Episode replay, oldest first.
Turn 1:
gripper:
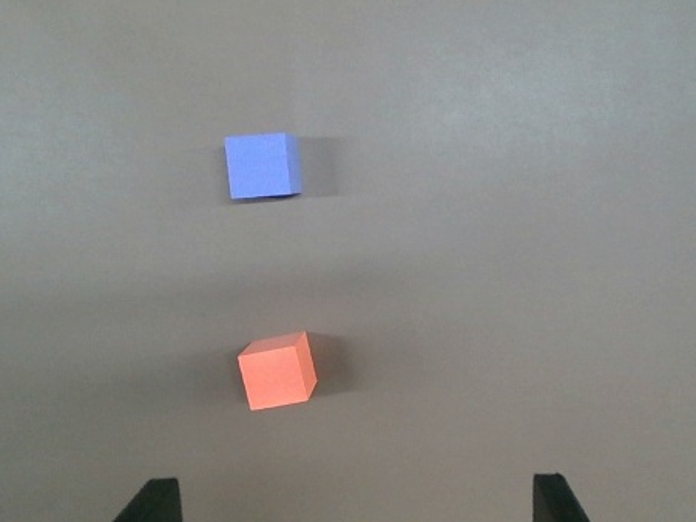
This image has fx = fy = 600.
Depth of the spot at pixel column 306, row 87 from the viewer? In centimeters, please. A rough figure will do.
about 64 centimetres
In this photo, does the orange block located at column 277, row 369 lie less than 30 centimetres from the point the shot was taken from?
no
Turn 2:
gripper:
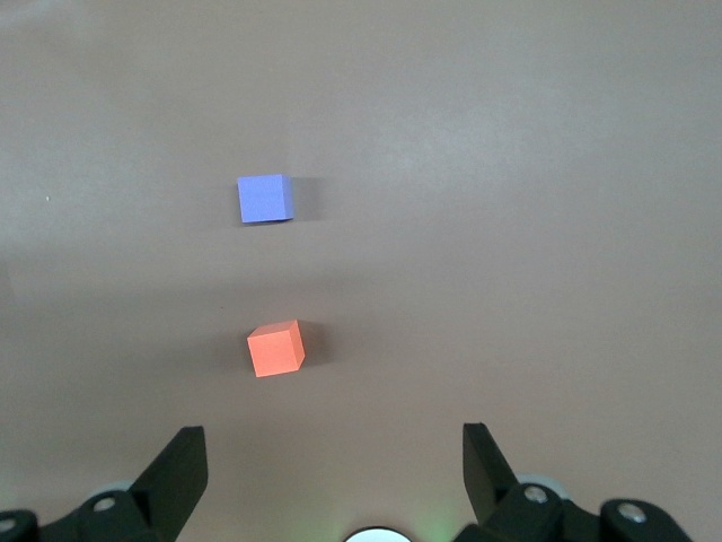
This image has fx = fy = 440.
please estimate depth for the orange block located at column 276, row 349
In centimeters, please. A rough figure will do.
about 62 centimetres
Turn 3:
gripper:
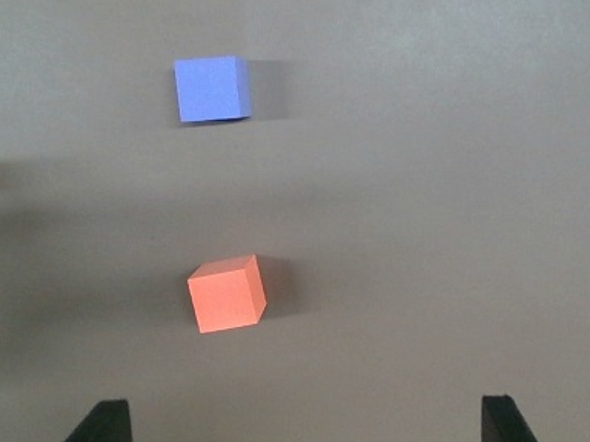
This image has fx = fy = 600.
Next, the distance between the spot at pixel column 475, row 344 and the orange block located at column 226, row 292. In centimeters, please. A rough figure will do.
about 29 centimetres
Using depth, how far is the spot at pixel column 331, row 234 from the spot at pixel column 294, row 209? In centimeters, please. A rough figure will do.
about 5 centimetres
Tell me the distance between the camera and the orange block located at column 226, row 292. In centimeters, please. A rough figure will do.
about 63 centimetres
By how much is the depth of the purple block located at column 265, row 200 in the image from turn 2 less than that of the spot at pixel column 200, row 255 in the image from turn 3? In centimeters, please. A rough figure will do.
11 centimetres
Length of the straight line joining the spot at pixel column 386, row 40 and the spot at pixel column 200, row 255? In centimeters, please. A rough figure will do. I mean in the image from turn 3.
about 32 centimetres
